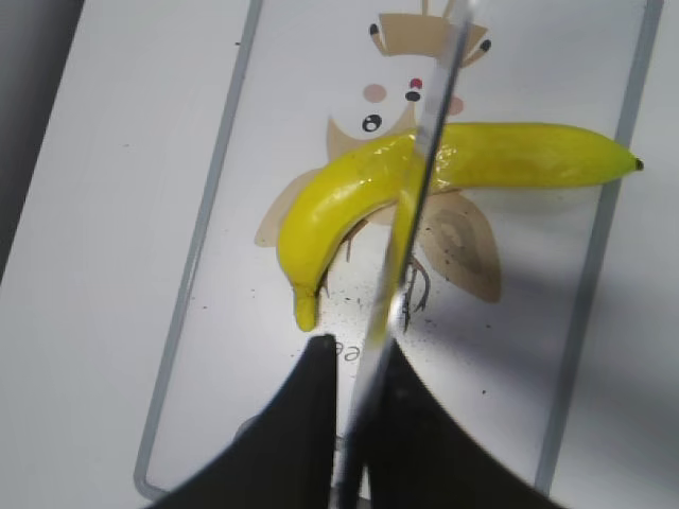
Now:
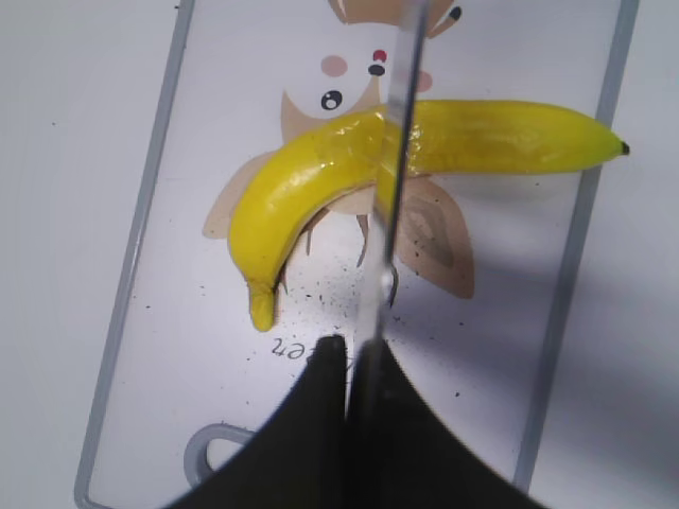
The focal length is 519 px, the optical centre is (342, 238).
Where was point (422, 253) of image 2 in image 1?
[452, 261]
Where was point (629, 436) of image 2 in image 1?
[650, 437]
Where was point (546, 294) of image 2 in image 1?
[569, 300]
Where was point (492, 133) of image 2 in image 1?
[515, 151]
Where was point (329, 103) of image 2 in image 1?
[369, 125]
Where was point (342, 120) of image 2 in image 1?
[380, 141]
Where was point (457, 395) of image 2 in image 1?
[484, 392]
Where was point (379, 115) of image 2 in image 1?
[412, 137]
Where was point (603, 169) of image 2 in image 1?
[622, 182]
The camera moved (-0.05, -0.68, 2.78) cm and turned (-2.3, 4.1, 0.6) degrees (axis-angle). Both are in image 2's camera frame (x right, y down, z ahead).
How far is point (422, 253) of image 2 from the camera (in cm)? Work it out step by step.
In image 1: (452, 261)
Lens distortion: small
Corrected for the turn = (452, 261) rotated by (2.3, -4.1, -0.6) degrees = (414, 239)
Parallax in y = 239 − 253 = -14 px
Pixels from centre = 239 − 238 = 1 px
Depth = (focal length × move down − pixels from centre × move ahead) ÷ parallax = (519 × (-0.68) − 1 × 2.78) ÷ (-14) = (-352.92 − 2.78) ÷ (-14) = -355.7 ÷ (-14) = 25.4 cm
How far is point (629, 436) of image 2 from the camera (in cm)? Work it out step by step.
In image 1: (650, 437)
Lens distortion: small
Corrected for the turn = (650, 437) rotated by (2.3, -4.1, -0.6) degrees = (600, 404)
Parallax in y = 404 − 436 = -32 px
Pixels from centre = 404 − 238 = 166 px
Depth = (focal length × move down − pixels from centre × move ahead) ÷ parallax = (519 × (-0.68) − 166 × 2.78) ÷ (-32) = (-352.92 − 461.48) ÷ (-32) = -814.4 ÷ (-32) = 25.4 cm
